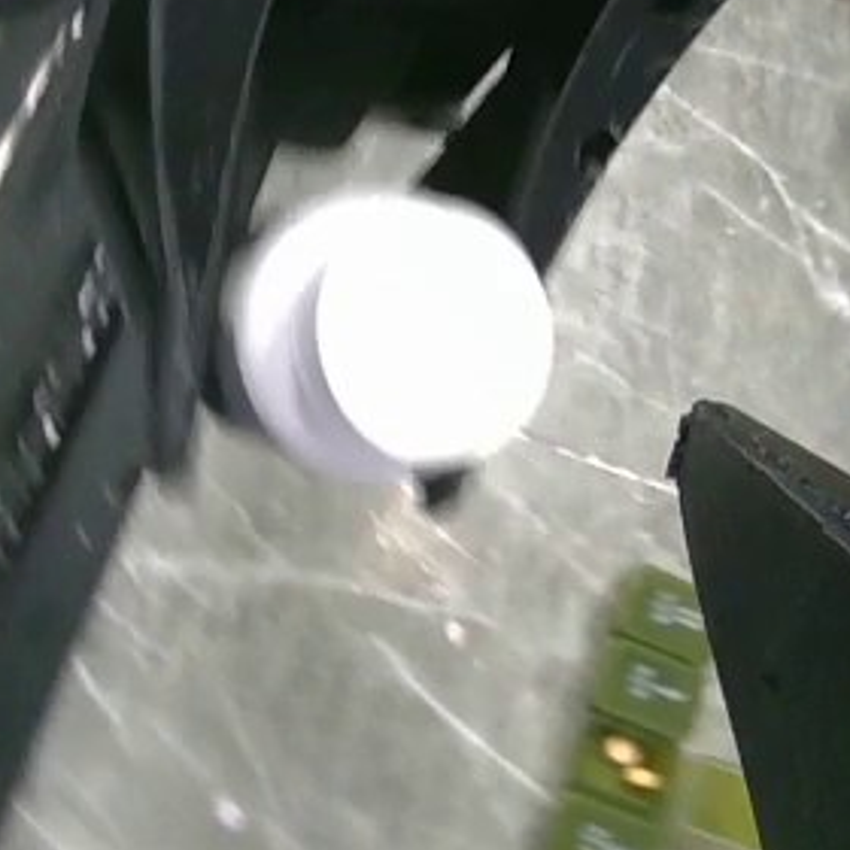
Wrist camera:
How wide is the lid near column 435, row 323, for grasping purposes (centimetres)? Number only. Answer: 3.7
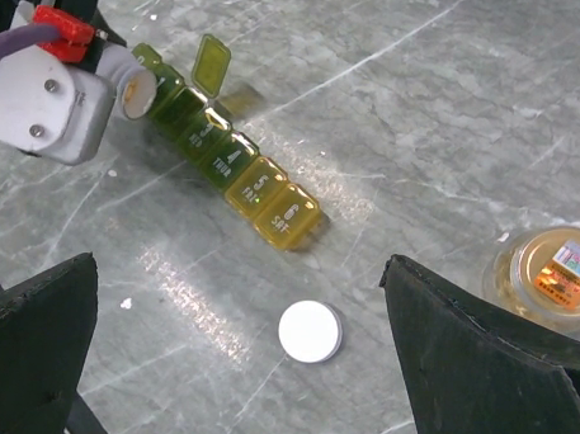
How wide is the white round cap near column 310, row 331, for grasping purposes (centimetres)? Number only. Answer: 3.9
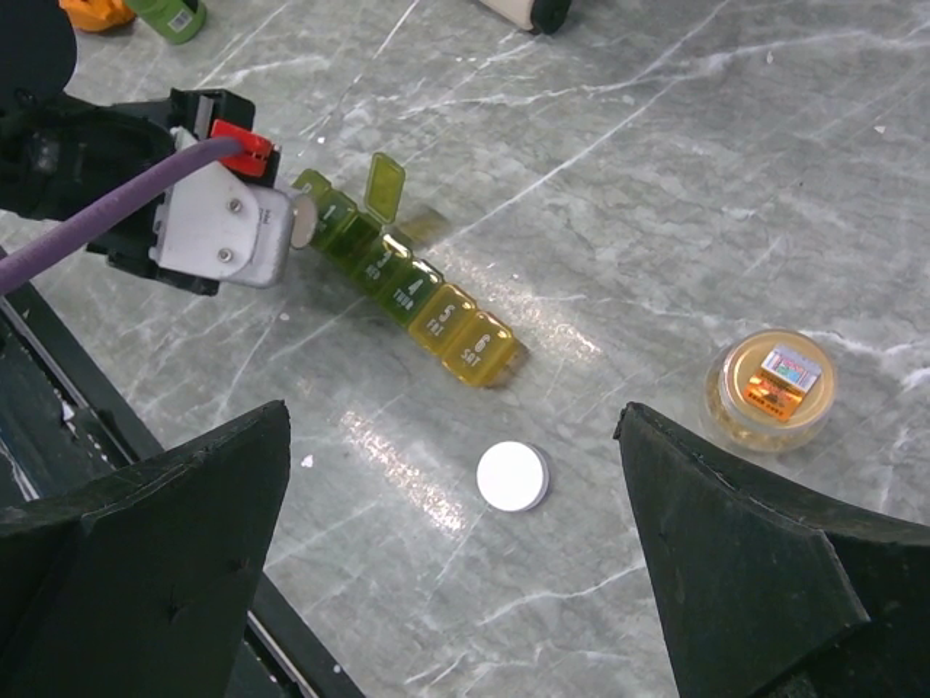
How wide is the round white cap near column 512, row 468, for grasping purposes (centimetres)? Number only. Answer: 4.1
